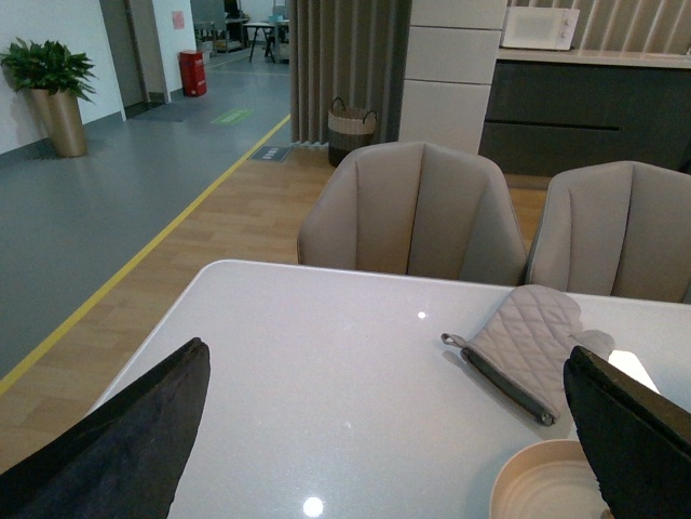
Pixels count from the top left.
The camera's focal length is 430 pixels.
How far left or right should I steer the arm to line up with the plate at <547, 480>?

Right by 20 centimeters

How far does the hand have to reach forward to get level with the plate at <547, 480>?

Approx. 19 centimeters

How much do I need to move up or down, in my own frame, to center the gripper on the plate at <547, 480>?

Down by 33 centimeters

